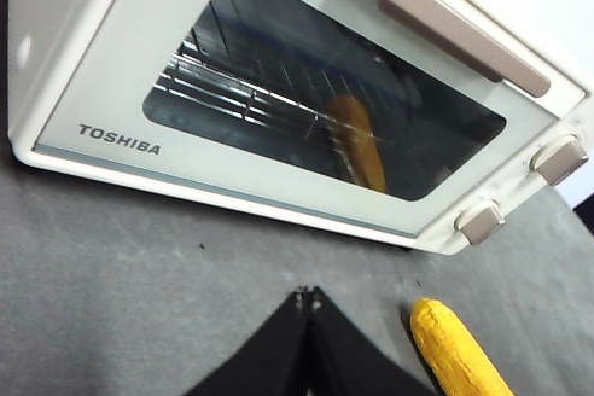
If this image loads line by line from the bottom up, which of the bar handle or the corn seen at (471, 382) appears on screen first? Answer in JSON.
Answer:
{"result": "the corn"}
From the camera's view, to which side is the gripper displaced from the corn, right or left? Answer in JSON.
Answer:
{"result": "left"}
If the left side of the image is trimmed away right up to the gripper, is the corn removed? Answer in JSON.
Answer:
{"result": "no"}
Should a rope on the bar handle be pulled rightwards to centre it in the frame? Answer in JSON.
Answer:
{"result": "no"}
Suppose a robot drags the bar handle a little to the left. Relative to the image, is that toward the centre or away from the centre? Answer in JSON.
Answer:
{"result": "toward the centre"}
